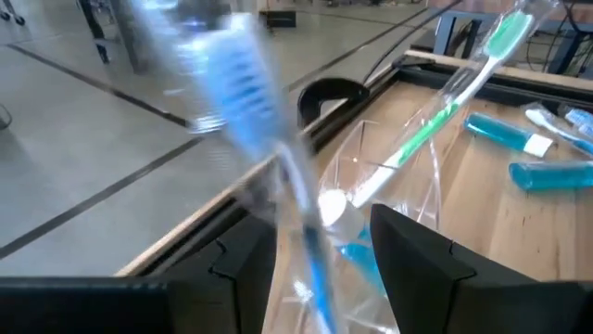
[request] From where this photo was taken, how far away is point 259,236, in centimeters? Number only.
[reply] 7.8
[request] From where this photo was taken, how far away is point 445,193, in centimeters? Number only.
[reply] 29.2
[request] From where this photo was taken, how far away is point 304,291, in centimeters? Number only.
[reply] 21.2
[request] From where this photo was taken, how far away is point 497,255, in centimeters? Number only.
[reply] 23.5
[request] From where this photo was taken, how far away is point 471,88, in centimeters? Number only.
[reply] 20.7
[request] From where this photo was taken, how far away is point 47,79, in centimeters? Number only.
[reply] 263.5
